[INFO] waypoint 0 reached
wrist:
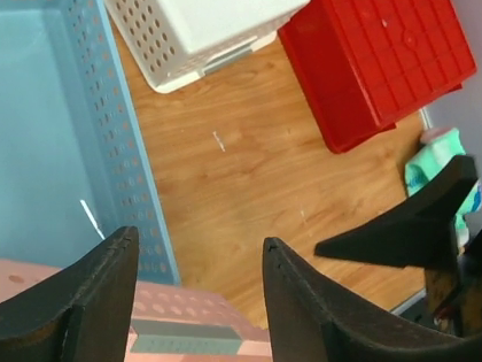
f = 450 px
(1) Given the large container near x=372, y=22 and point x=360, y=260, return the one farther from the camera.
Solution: The large container near x=372, y=22
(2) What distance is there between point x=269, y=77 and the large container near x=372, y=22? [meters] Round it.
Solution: 0.15 m
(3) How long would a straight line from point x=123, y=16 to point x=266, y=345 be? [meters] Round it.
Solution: 0.36 m
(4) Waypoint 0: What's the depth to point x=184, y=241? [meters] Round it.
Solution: 0.49 m
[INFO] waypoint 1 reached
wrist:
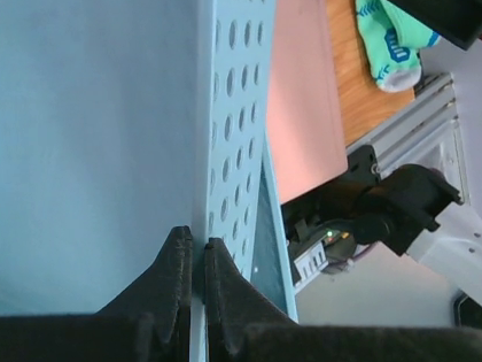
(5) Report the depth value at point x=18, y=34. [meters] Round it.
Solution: 0.21 m
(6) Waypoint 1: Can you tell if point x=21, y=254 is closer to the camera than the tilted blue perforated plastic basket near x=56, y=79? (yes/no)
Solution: No
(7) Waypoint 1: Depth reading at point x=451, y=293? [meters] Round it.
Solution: 0.82 m
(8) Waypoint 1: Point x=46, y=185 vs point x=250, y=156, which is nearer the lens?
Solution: Point x=250, y=156
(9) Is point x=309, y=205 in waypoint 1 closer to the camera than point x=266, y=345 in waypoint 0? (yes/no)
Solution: No
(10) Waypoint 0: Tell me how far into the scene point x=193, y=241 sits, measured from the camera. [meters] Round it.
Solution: 0.49 m
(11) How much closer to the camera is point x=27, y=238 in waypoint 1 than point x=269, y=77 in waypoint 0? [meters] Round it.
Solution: 0.34 m
